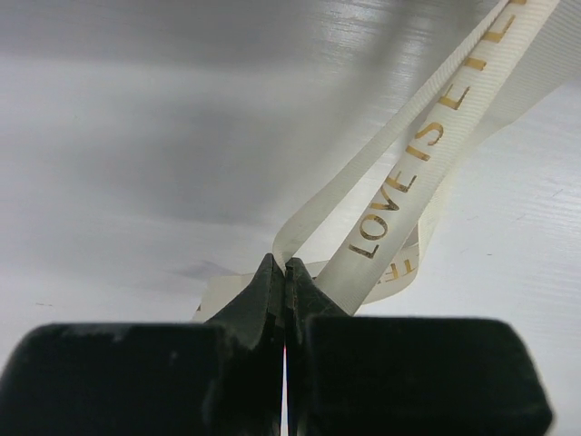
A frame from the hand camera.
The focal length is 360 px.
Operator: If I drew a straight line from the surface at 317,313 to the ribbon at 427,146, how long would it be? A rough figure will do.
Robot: 7 cm
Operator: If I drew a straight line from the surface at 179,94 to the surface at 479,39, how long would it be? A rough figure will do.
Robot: 11 cm
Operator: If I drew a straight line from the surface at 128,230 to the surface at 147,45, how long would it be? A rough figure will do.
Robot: 8 cm
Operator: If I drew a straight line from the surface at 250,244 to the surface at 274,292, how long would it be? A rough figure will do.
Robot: 7 cm
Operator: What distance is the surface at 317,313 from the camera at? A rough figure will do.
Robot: 9 cm
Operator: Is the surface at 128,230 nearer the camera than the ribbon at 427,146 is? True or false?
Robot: false
